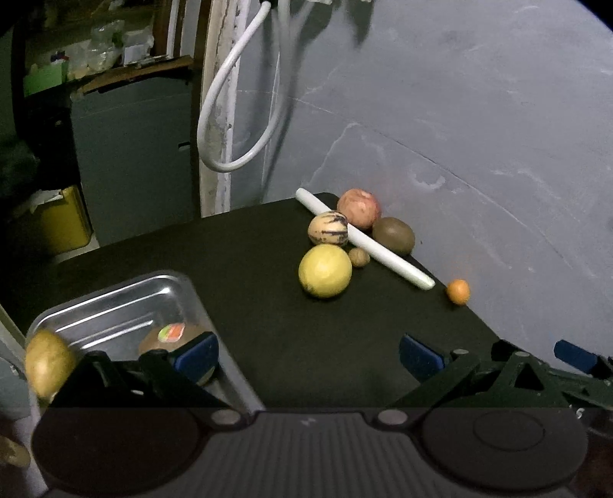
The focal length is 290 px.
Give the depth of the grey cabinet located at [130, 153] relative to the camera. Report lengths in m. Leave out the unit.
0.746

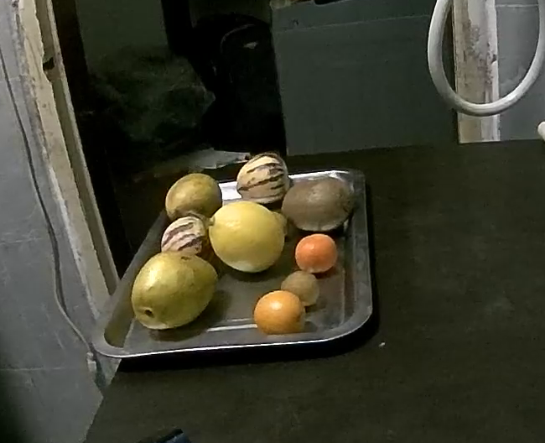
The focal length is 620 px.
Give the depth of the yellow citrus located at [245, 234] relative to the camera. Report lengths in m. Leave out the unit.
0.493

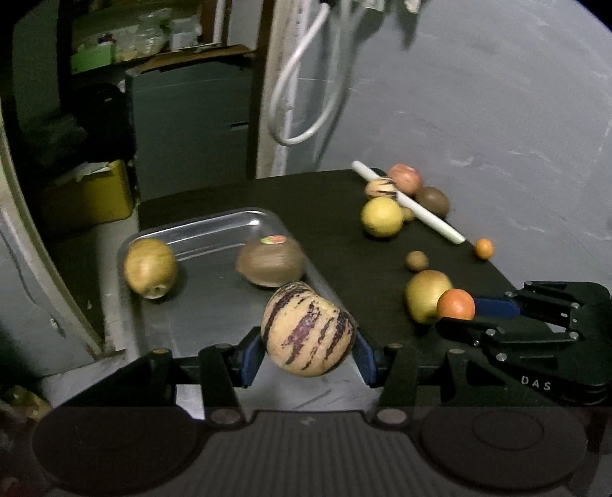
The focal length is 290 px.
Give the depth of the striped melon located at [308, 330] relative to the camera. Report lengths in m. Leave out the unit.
0.130

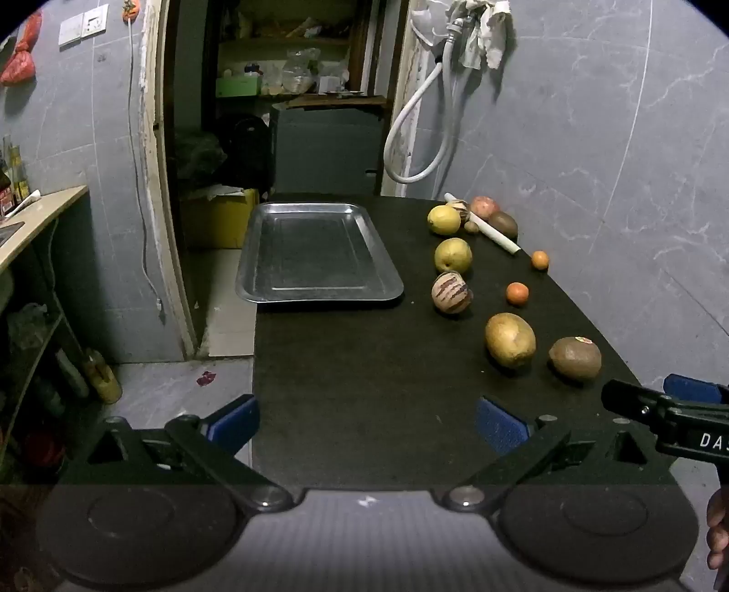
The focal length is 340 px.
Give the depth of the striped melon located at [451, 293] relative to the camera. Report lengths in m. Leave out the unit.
0.385

